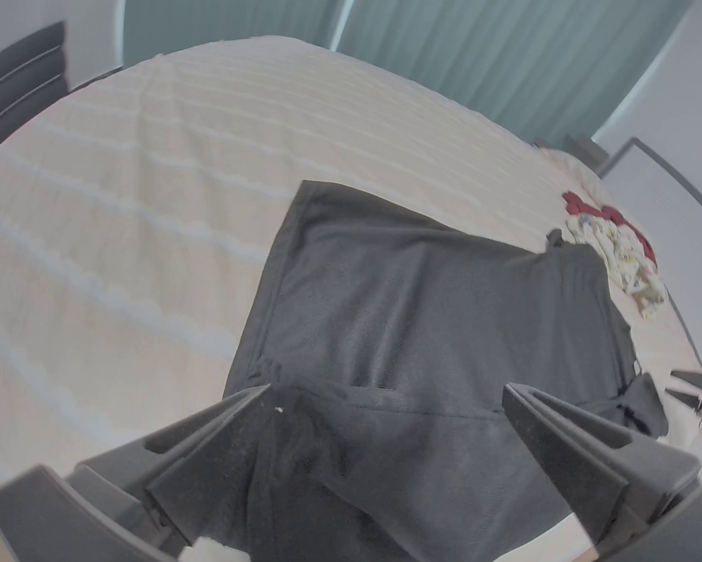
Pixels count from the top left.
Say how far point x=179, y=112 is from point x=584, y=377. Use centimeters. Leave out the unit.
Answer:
64.4
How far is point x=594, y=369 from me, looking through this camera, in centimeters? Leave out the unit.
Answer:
22.1
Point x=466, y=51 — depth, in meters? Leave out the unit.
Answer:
0.939
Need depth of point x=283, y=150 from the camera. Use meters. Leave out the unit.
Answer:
0.289
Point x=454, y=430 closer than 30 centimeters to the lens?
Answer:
Yes.
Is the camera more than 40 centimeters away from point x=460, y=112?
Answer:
Yes.
